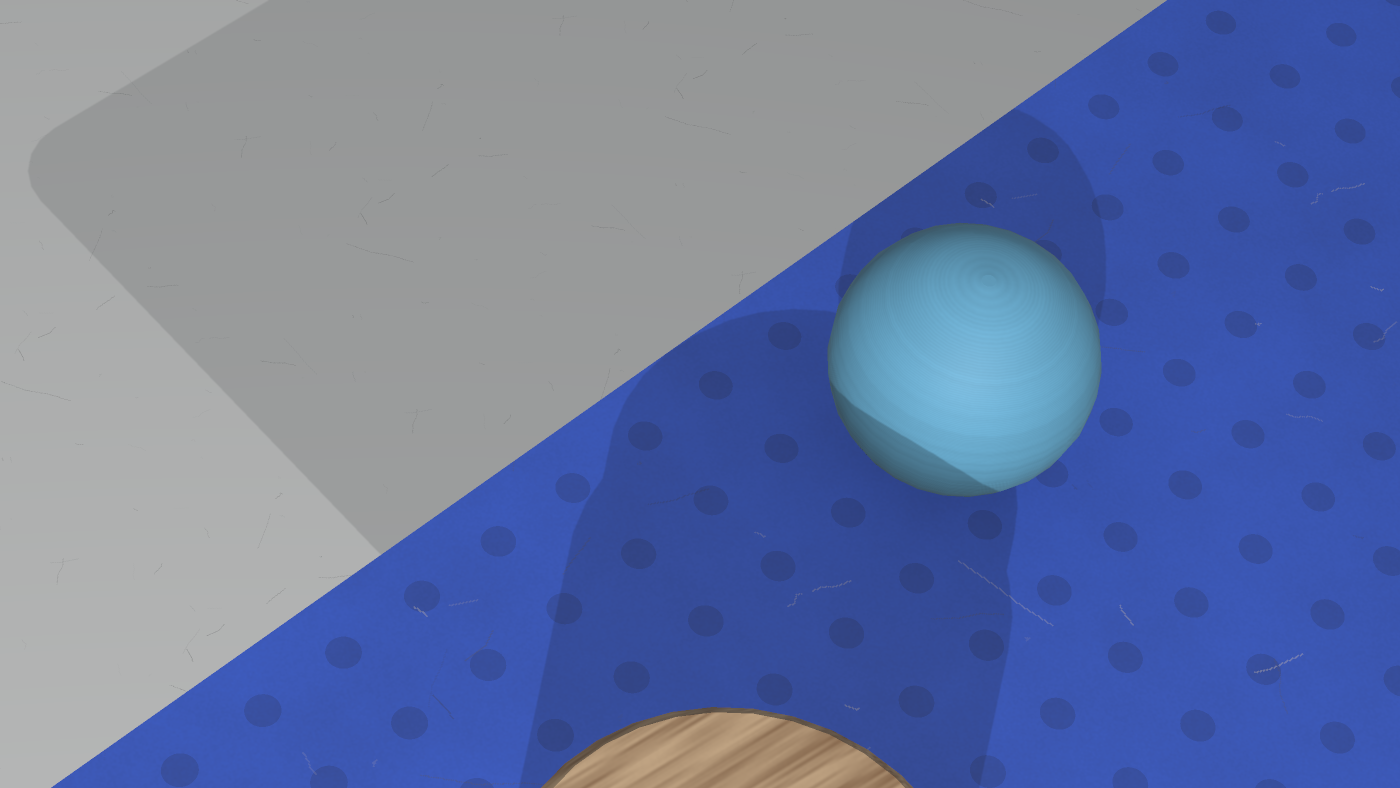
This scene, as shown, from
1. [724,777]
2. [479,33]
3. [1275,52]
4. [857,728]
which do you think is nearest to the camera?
[724,777]

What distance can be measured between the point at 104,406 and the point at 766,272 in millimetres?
320

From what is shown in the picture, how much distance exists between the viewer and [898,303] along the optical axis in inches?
25.97

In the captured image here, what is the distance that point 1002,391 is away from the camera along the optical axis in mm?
654

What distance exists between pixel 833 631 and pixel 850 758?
0.15m

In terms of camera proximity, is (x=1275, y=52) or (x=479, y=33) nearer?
(x=1275, y=52)

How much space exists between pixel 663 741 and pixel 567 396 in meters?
1.00

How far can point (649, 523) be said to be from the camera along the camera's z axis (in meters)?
0.68

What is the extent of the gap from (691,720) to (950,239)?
6.78 inches

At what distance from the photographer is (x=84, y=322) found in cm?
151.4

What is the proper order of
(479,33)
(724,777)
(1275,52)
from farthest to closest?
1. (479,33)
2. (1275,52)
3. (724,777)

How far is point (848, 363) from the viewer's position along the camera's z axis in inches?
26.26

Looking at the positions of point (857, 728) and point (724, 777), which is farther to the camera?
point (857, 728)

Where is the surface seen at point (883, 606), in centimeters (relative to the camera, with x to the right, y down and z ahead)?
(3.8, 4.4, 67.9)

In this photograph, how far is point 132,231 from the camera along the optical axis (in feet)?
5.07

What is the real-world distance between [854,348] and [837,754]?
156 millimetres

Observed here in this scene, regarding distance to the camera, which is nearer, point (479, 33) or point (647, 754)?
point (647, 754)

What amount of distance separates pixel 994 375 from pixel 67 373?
914 millimetres

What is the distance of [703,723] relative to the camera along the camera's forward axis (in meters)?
0.53

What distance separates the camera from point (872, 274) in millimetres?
670

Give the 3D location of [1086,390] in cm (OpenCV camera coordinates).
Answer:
(7.9, -0.1, 66.7)

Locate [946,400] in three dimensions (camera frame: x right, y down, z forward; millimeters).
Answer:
(49, 1, 654)

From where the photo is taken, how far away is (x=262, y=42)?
1616 millimetres
